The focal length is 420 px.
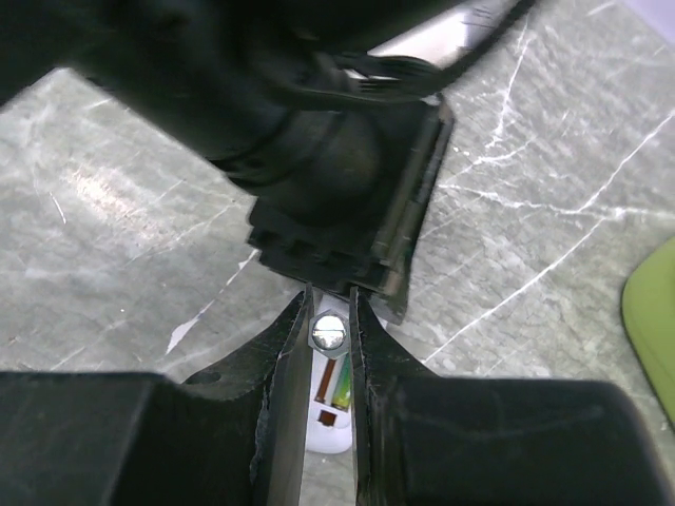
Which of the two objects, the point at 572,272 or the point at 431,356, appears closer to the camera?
the point at 431,356

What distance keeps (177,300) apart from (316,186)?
0.143 meters

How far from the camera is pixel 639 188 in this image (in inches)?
16.01

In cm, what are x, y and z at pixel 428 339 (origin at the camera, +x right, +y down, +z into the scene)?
(5.8, 6.2, 28.9)

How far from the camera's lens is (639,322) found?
324 millimetres

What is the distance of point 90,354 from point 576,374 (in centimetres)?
33.5

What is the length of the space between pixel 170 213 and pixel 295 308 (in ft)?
0.562

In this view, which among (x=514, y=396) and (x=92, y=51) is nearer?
(x=514, y=396)

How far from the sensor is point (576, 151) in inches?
15.50

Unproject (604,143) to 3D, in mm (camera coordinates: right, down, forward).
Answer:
(259, -107, 410)

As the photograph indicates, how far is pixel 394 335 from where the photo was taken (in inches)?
11.14

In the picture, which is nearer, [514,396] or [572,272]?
[514,396]

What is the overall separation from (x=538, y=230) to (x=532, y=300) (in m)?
0.064

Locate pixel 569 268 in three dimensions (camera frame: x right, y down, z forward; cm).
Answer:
(18.9, 1.5, 34.8)

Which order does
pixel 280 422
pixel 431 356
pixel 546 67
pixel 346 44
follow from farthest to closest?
pixel 546 67
pixel 431 356
pixel 346 44
pixel 280 422

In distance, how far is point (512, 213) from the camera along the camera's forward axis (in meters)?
0.346

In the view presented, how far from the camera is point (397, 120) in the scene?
0.172 m

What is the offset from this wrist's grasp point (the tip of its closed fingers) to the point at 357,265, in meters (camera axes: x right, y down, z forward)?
(0.010, -0.013, 0.015)

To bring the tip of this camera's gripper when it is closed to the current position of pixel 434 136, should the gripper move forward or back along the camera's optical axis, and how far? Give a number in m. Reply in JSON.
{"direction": "forward", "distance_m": 0.029}

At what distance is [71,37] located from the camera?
0.224 ft

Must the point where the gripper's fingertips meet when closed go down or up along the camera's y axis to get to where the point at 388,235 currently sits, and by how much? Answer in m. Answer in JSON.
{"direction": "up", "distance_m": 0.024}

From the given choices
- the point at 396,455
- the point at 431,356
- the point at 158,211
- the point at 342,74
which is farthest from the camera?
the point at 431,356

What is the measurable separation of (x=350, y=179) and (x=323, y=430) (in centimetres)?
15.8

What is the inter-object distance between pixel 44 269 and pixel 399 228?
0.201 meters

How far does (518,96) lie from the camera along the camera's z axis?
391 mm

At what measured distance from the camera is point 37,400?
34mm

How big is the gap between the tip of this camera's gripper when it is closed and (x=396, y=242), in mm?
39
